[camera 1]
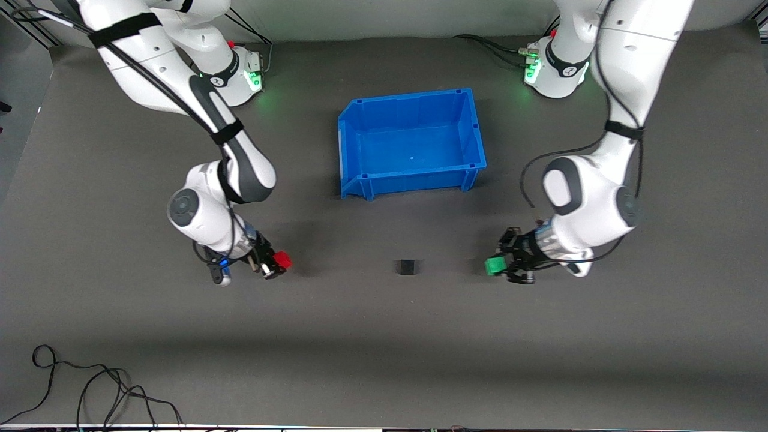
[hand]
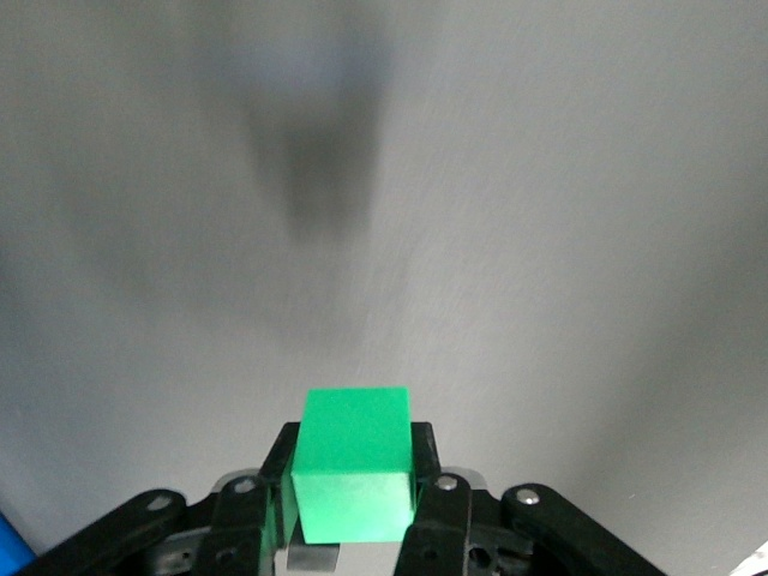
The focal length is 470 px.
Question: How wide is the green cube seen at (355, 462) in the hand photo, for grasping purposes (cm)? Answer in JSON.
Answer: {"answer_cm": 3.4}

